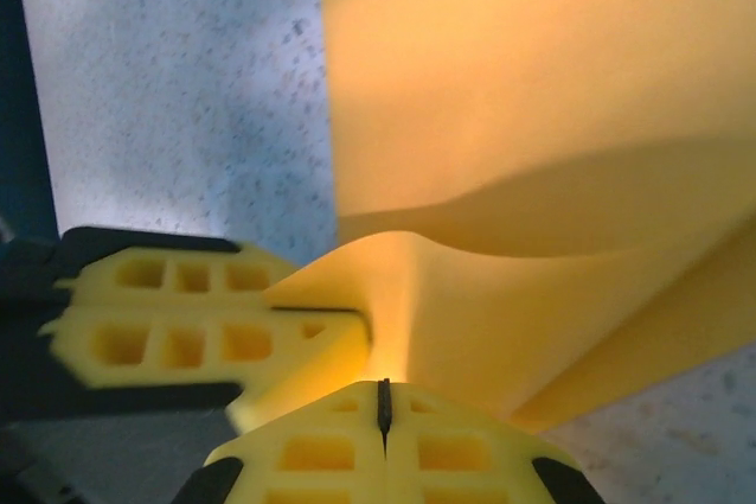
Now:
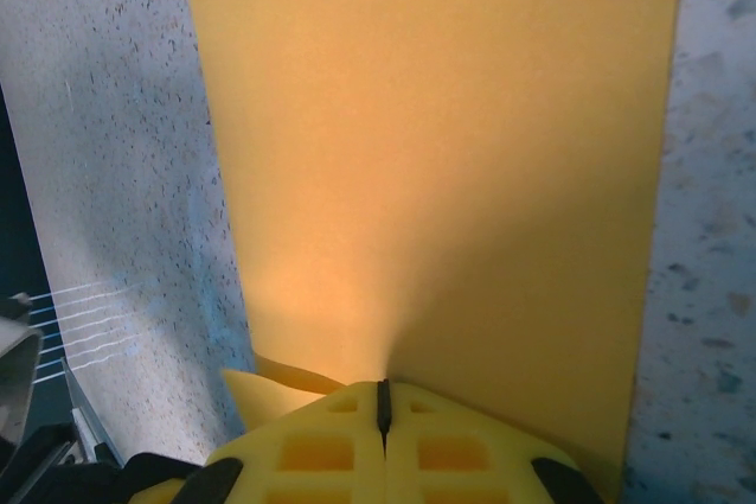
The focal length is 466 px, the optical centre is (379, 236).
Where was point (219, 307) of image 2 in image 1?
[279, 193]
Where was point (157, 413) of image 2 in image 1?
hidden
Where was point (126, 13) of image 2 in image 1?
out of view
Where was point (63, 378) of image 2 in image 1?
hidden
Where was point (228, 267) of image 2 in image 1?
[295, 136]
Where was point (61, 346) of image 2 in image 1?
hidden
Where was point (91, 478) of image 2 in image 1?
moved
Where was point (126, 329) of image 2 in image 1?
hidden
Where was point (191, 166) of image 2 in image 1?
[257, 37]
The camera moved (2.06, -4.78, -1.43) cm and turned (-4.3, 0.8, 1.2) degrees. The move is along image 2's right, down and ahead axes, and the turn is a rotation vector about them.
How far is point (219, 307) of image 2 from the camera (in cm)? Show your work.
In image 1: (279, 193)
Lens distortion: small
Corrected for the turn = (279, 193) rotated by (4.3, -0.8, -1.2) degrees = (270, 159)
Disparity in y = 159 - 307 = -148 px
Pixels from centre = 159 - 236 = -77 px
Depth = (focal length × move down - pixels from centre × move ahead) / disparity = (466 × (-4.78) - (-77) × (-1.43)) / (-148) = (-2227.48 - 110.11) / (-148) = -2337.59 / (-148) = 15.8 cm
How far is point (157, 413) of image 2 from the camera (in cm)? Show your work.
In image 1: hidden, so can't triangulate
Estimated depth ≈ 26.3 cm
